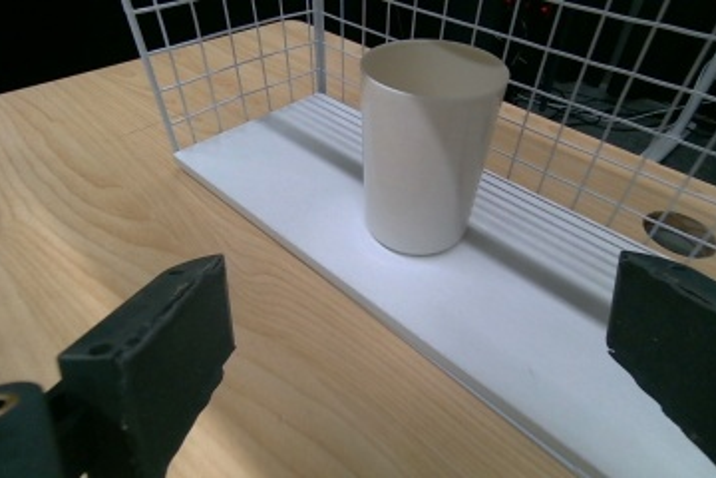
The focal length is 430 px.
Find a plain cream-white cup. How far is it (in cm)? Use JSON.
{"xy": [428, 150], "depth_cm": 20.5}
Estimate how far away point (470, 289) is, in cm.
24.5
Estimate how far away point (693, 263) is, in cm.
29.1
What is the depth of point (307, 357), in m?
0.228
